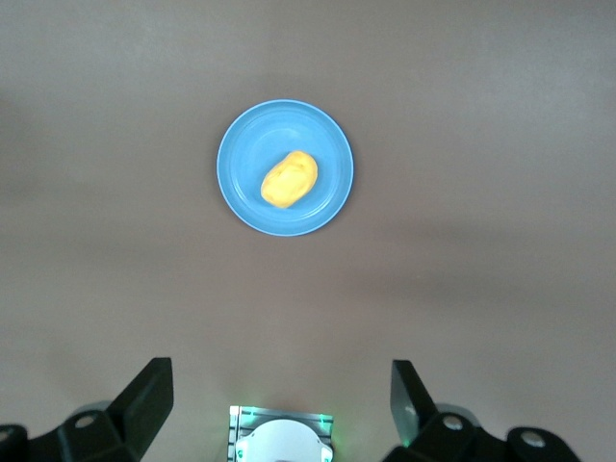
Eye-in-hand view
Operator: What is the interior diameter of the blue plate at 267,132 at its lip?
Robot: 188 mm
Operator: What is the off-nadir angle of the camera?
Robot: 16°
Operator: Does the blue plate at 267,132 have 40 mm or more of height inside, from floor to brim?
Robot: nope
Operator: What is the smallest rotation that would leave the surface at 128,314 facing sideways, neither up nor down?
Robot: 90°
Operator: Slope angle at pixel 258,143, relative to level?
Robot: 4°
